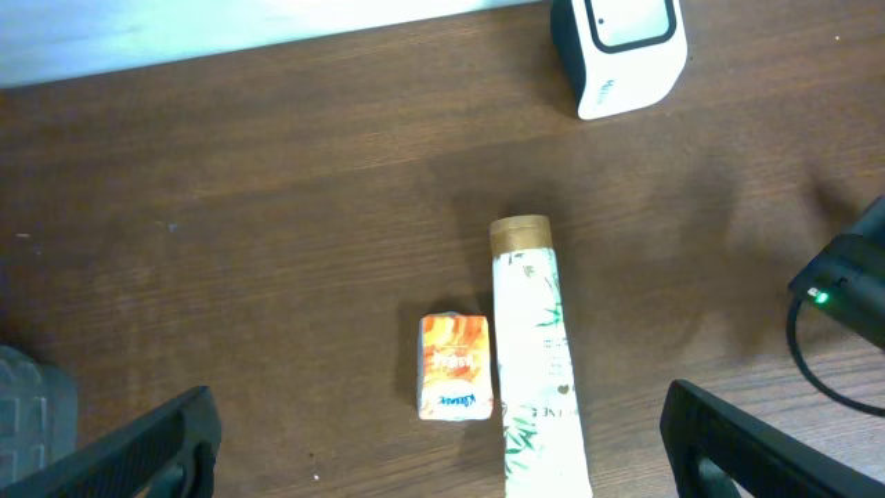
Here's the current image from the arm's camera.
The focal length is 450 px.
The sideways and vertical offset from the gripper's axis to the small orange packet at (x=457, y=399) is 10 millimeters to the right and 173 millimeters down.
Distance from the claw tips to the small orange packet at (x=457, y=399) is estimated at 250 millimeters.
